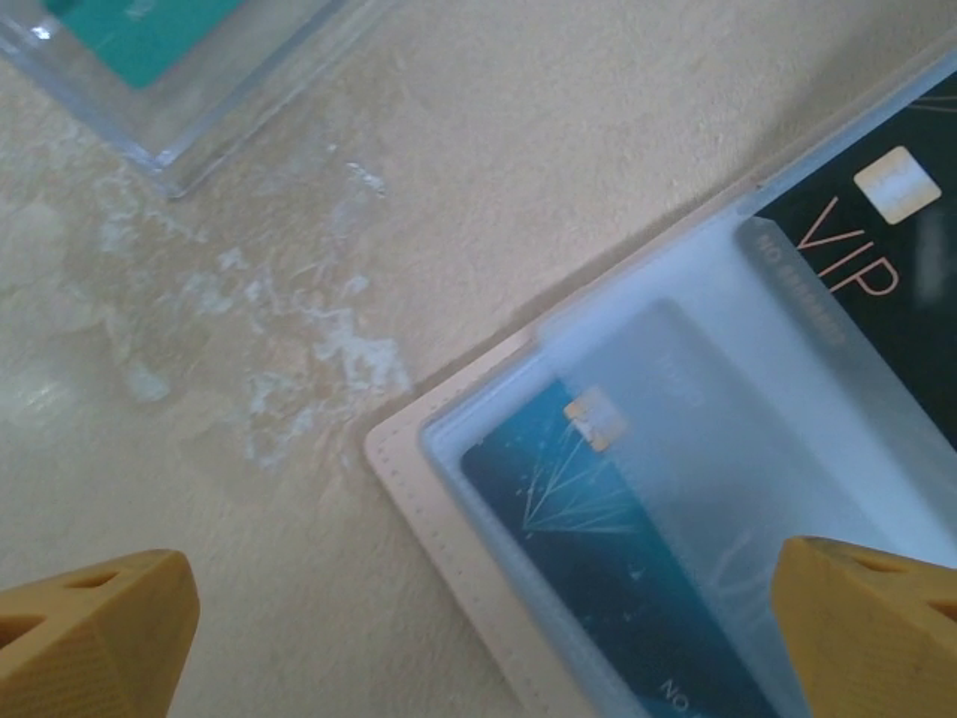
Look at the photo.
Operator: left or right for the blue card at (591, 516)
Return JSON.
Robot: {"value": "right"}
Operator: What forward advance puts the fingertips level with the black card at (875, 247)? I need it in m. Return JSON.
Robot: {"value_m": 0.039}
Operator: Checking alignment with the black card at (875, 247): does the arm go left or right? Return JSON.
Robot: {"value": "right"}
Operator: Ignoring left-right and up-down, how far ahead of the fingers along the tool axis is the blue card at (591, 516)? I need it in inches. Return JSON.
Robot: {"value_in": 0.9}
